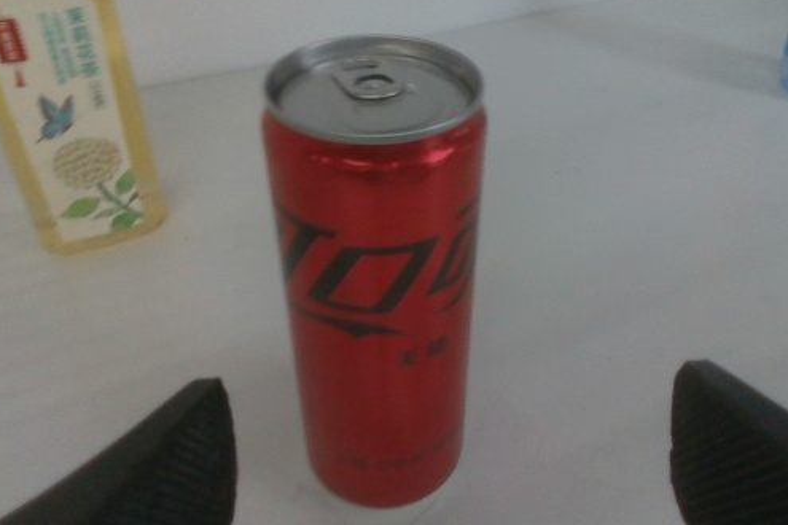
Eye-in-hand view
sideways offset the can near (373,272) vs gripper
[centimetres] left: 1.9
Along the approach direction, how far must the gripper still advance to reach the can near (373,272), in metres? 0.065
